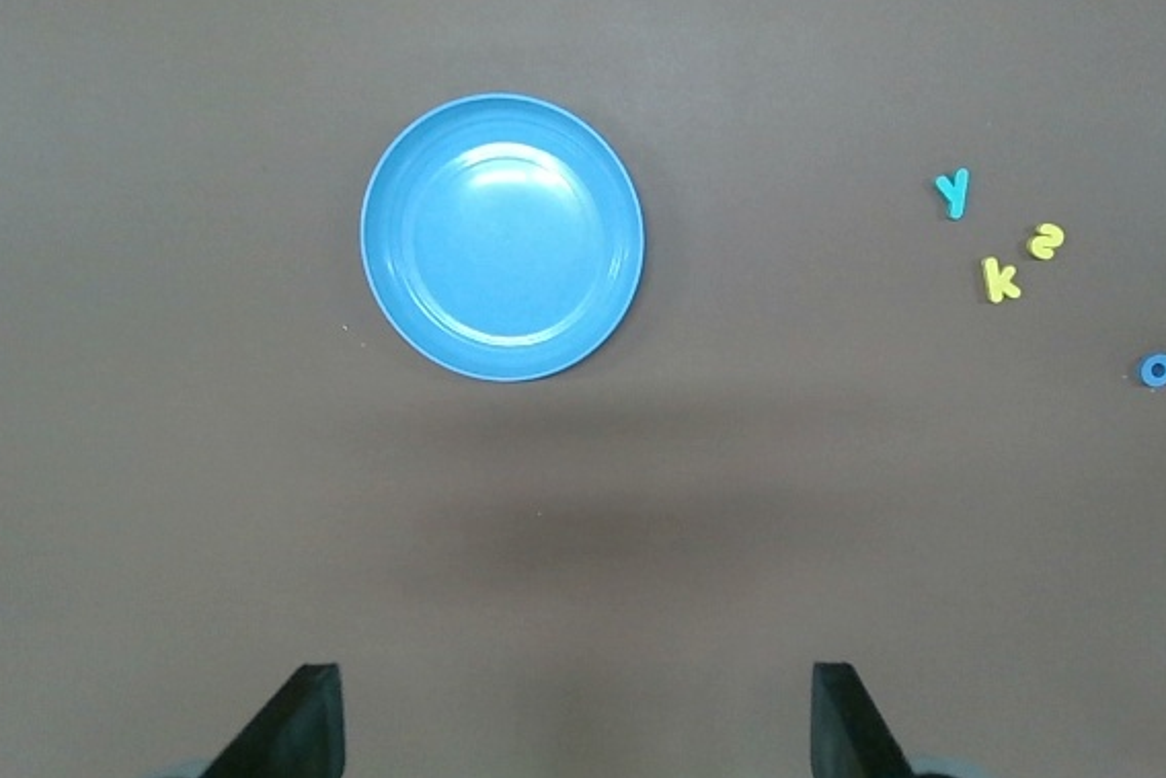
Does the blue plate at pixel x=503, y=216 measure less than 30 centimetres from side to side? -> yes
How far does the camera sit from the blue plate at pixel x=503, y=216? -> 56.7 centimetres
